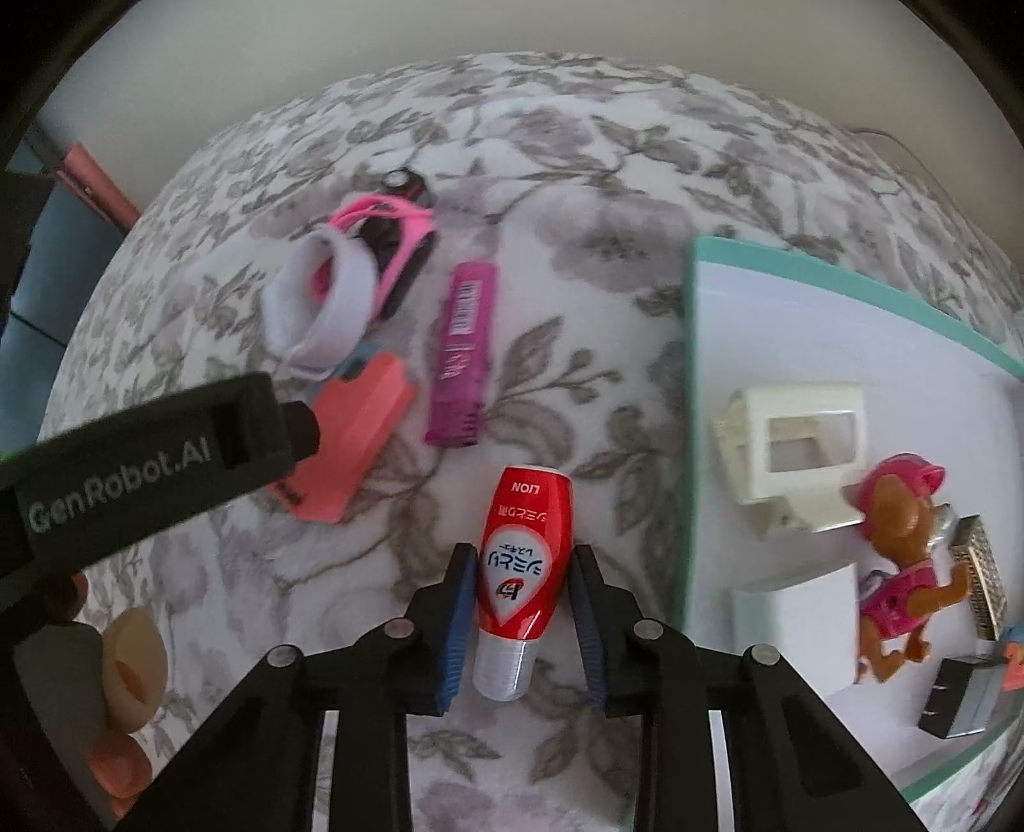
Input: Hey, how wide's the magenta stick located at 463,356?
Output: 2.1 centimeters or so.
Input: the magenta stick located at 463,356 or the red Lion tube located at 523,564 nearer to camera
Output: The closer one is the red Lion tube.
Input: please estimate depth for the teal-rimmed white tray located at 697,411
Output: 10.5 centimeters.
